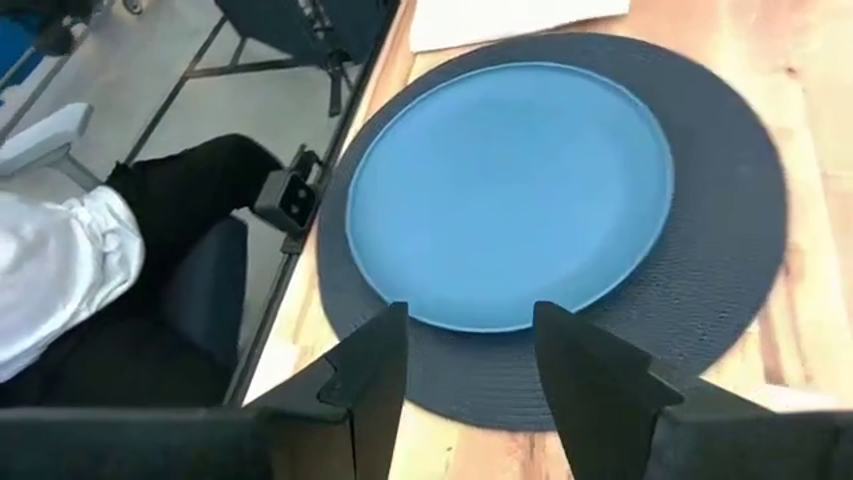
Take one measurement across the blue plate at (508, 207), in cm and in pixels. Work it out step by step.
Physical size ≈ 26.6 cm
Edge pixels: (352, 249), (665, 142)
Size in the image = √((665 - 352)² + (249 - 142)²) = 331 px
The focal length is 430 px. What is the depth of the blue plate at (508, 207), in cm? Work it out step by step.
Depth = focal length × physical size / size in the image = 430 × 26.6 / 331 = 34.6 cm
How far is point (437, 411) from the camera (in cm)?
30.4
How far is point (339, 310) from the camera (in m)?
0.369
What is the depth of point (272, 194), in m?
0.397
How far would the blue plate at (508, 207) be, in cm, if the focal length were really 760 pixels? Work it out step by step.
Depth = focal length × physical size / size in the image = 760 × 26.6 / 331 = 61.1 cm
